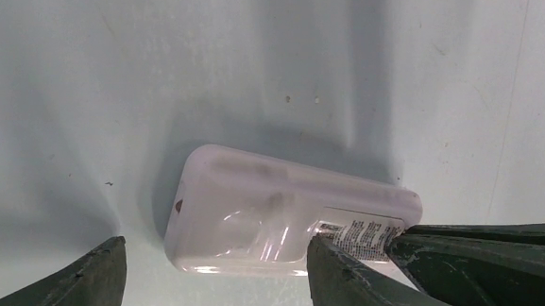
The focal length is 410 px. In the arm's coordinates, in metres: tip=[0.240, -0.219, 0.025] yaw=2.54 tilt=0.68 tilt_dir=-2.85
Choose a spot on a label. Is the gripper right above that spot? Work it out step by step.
Label: pixel (363, 232)
Spot straight below the gripper: (215, 247)
Gap right in the image ≈ 0.071 m
Gap up in the image ≈ -0.008 m (measured parallel to the ground, though from here the point appears above the landing spot)
Image right, in the arm's axes = (cos(yaw), sin(yaw)) = (cos(2.54), sin(2.54)) = (-0.824, 0.566)
Image up, in the arm's axes = (-sin(yaw), cos(yaw)) = (-0.566, -0.824)
Move = gap right × image right + gap up × image up = 0.071 × (-0.824, 0.566) + (-0.008) × (-0.566, -0.824) = (-0.054, 0.047) m
Target = tip + move = (0.240, -0.219) + (-0.054, 0.047) = (0.186, -0.172) m
Length of the move = √((-0.054)² + 0.047²) = 0.072 m
Lined up (within 0.02 m)? 0.072 ≥ 0.02, so no
